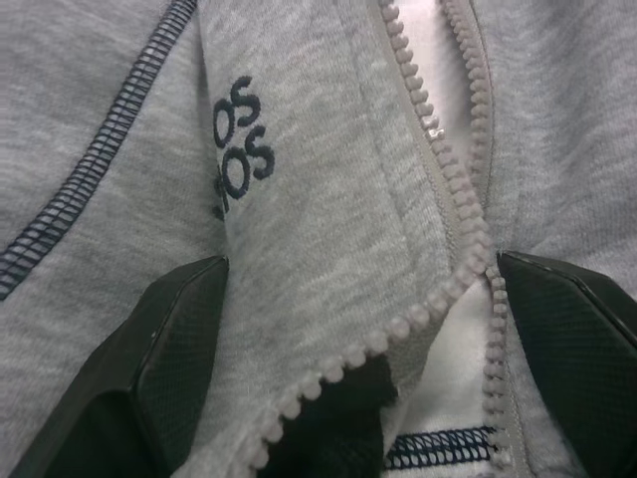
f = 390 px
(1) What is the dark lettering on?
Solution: The dark lettering is on the grey fabric, to the left of the zipper.
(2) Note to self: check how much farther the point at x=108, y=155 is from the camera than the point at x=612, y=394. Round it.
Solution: 3 cm
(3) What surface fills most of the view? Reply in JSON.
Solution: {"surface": "fabric", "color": "grey"}
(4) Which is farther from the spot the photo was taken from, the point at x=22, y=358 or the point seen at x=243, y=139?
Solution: the point seen at x=243, y=139
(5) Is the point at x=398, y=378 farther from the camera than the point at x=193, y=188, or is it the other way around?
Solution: the point at x=193, y=188
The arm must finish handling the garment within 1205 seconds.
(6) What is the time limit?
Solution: 1205 seconds
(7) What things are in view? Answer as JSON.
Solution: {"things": ["grey fabric garment", "zipper", "dark embroidered lettering", "dark stitched seams", "two black gripper fingers"]}
